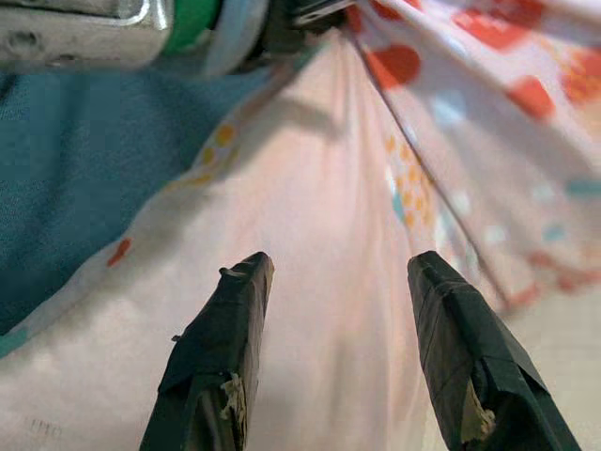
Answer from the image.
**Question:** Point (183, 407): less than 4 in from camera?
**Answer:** yep

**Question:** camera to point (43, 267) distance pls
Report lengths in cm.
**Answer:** 22.9 cm

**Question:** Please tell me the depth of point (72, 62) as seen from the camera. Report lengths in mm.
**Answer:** 111 mm

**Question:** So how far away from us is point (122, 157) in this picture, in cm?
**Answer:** 26.0 cm

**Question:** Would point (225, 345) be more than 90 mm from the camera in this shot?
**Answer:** nope

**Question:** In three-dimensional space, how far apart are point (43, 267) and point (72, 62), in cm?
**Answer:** 16.6 cm

